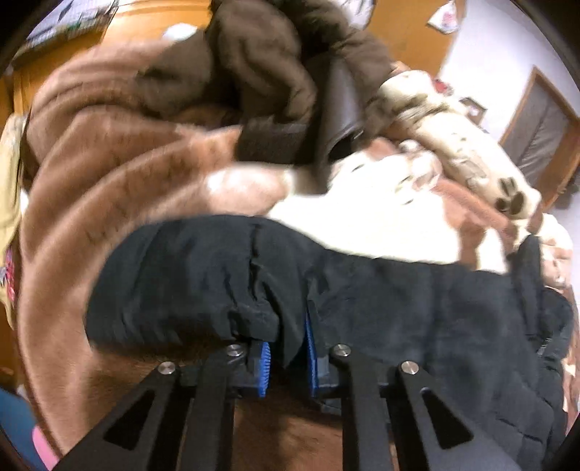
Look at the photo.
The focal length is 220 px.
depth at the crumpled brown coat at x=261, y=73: 23.9 centimeters
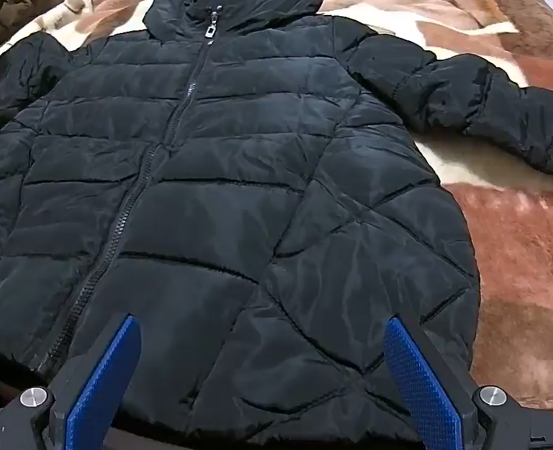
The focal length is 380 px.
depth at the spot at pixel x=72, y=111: 38.4 centimeters
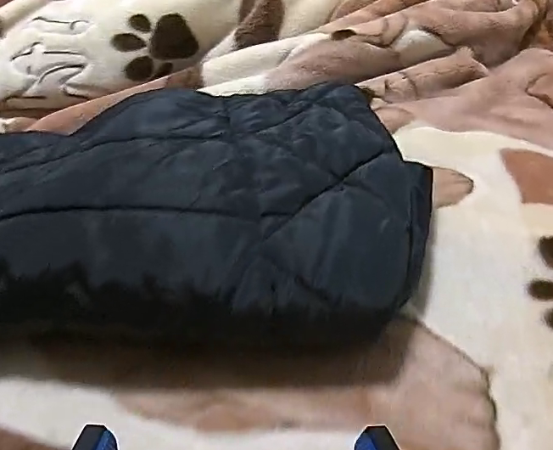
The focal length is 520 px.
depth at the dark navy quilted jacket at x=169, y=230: 35.1 centimeters
